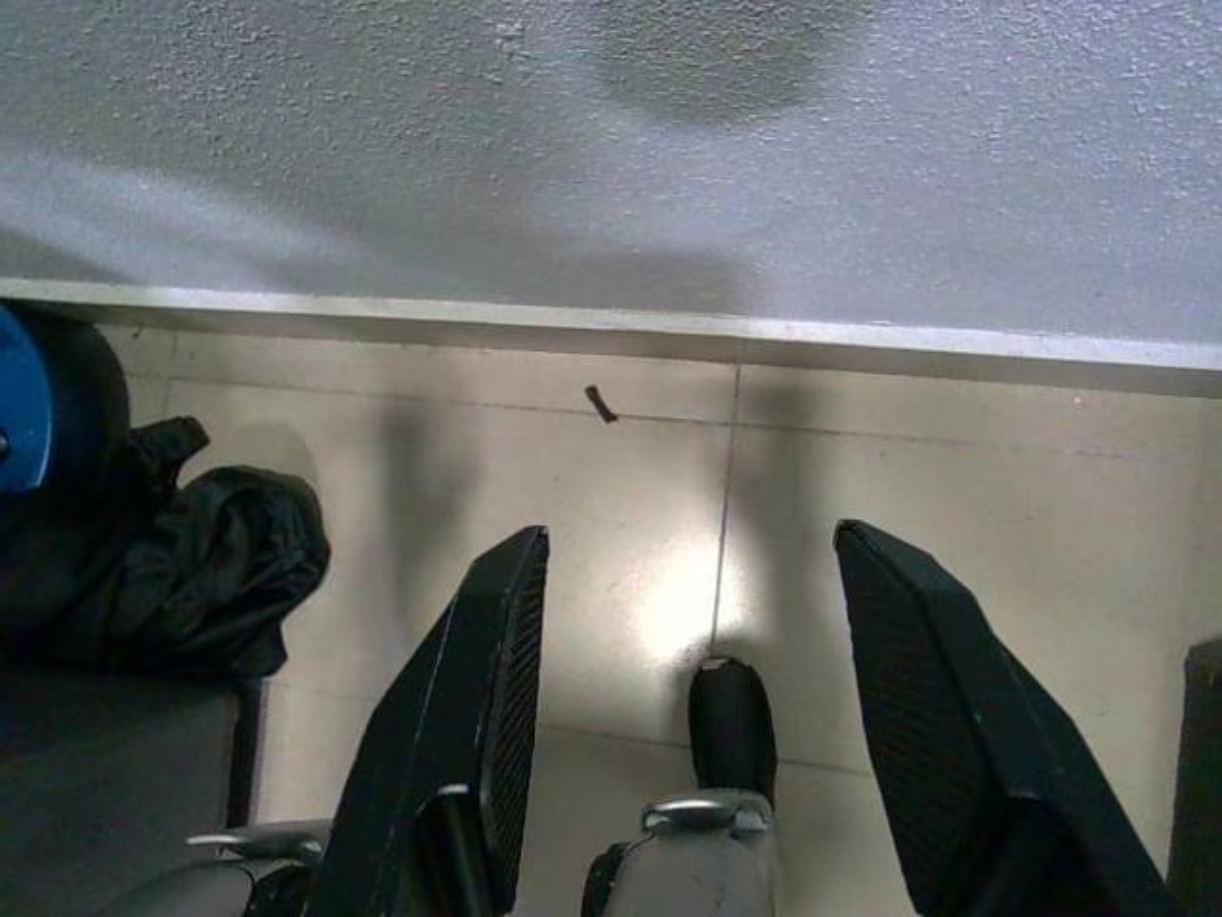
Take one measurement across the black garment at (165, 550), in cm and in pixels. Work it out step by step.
Physical span ≈ 24.2 cm
Endpoints: (165, 423), (165, 673)
Span in the image = 673 − 423 = 250 px
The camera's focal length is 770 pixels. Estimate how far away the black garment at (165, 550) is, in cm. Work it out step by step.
Depth = focal length × physical span ÷ span in the image = 770 × 24.2 ÷ 250 = 74.5 cm
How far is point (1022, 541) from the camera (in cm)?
64.6
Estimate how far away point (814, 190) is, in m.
0.362
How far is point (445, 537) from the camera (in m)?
0.728
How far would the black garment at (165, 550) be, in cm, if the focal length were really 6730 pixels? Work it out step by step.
Depth = focal length × physical span ÷ span in the image = 6730 × 24.2 ÷ 250 = 651.5 cm
